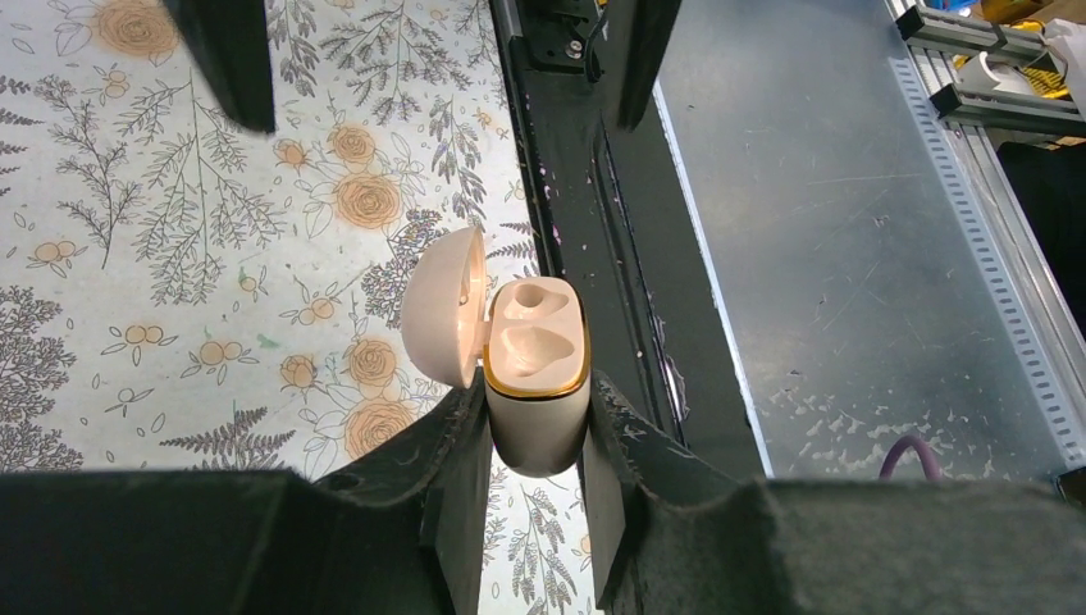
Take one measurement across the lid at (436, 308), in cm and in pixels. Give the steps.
Physical span ≈ 1.8 cm
Endpoints: (401, 309), (482, 307)
Apparent span = √((482 - 401)² + (309 - 307)²) = 81 px
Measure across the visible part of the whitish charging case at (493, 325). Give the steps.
Physical span ≈ 5.2 cm
Endpoints: (425, 252), (585, 425)
Apparent span = √((585 - 425)² + (425 - 252)²) = 236 px
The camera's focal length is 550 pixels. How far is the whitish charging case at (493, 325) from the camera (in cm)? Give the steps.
Distance from the camera = focal length × physical span / apparent span = 550 × 5.2 / 236 = 12.1 cm
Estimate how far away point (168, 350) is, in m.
0.284
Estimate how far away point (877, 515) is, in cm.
3.2
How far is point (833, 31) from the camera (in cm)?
60.2
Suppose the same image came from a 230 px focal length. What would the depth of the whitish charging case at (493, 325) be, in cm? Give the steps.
Distance from the camera = focal length × physical span / apparent span = 230 × 5.2 / 236 = 5.1 cm
